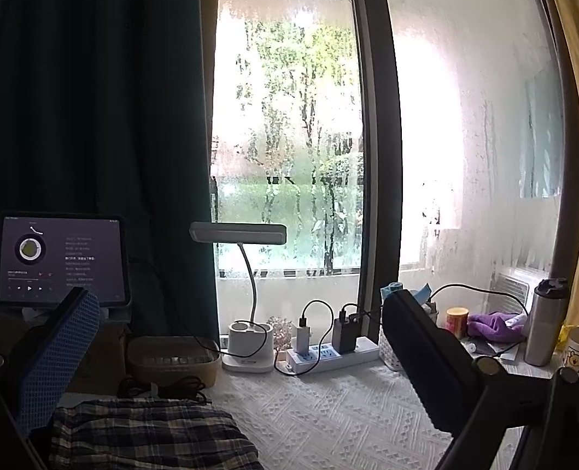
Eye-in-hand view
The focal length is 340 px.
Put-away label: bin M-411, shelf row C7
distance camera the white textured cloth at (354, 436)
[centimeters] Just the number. 40.4
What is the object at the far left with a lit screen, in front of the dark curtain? It is a tablet.
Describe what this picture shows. A table with a white textured covering stands by a bright, wet-looking window, holding a lamp, a power strip and other household items beside a dark curtain.
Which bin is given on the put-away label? Bin M-411
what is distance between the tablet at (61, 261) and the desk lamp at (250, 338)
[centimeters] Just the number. 36.3
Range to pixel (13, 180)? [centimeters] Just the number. 45.7
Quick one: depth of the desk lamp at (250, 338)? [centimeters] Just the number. 61.5
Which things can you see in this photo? A tablet, a desk lamp, a power strip with plugs and cables, a basket, a dark plaid cloth, a flask, a purple cloth, a curtain and a window.
